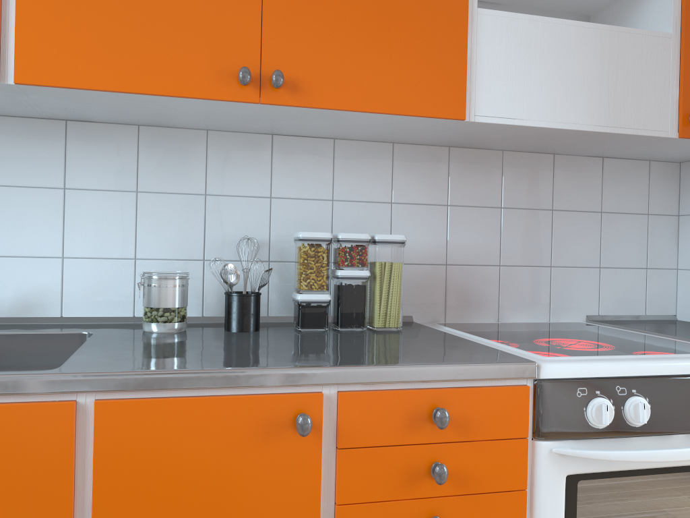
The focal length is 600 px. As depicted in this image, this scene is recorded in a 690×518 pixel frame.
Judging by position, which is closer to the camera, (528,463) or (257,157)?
(528,463)

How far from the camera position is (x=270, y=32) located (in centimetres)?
138

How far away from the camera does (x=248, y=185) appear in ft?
5.67

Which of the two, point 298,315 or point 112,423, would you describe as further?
point 298,315

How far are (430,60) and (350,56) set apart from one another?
21 centimetres

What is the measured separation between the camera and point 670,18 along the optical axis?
5.44 feet

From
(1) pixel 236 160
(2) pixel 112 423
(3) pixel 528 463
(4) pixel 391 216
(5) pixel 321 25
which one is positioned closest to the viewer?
(2) pixel 112 423

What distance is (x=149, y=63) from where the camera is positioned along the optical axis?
1.32 metres

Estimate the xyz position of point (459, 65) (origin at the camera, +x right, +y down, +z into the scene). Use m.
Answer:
(0.33, -0.47, 1.49)

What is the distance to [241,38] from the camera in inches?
53.7

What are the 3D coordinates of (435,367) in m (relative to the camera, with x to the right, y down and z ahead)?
(0.21, 0.22, 1.15)

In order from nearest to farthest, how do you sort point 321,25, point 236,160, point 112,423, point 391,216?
point 112,423, point 321,25, point 236,160, point 391,216

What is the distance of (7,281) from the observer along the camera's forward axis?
5.19 ft

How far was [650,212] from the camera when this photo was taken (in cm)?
206

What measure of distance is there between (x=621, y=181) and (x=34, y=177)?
1833 mm

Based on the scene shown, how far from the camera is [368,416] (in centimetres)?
112

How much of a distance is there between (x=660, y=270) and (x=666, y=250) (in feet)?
0.25

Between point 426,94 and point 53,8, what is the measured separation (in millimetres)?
860

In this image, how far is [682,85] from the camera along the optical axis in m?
1.65

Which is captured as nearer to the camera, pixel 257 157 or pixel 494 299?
pixel 257 157

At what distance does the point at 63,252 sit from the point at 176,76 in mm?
616

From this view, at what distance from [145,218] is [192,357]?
63 centimetres

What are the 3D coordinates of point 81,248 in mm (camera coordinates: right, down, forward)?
(-669, -10, 1624)
